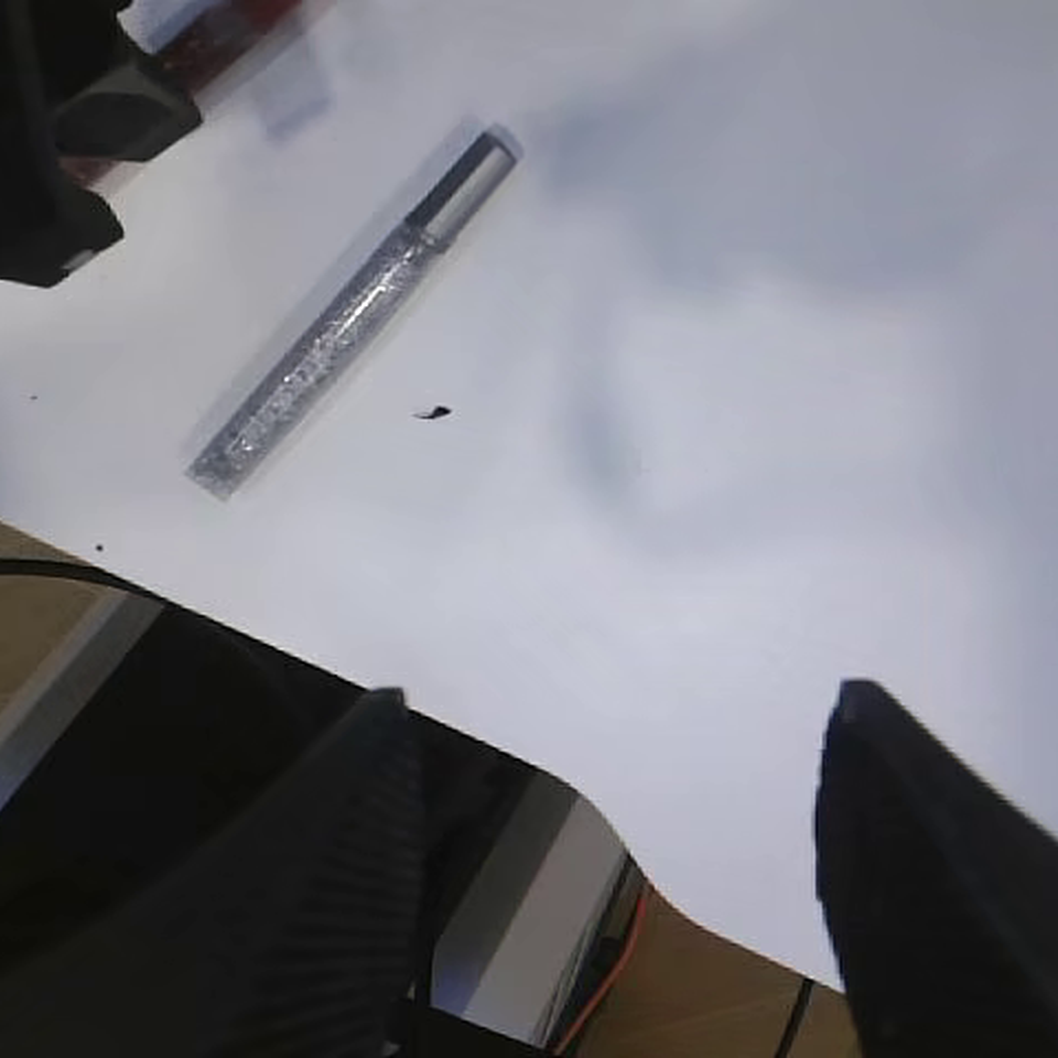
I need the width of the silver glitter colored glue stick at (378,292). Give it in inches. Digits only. 0.6
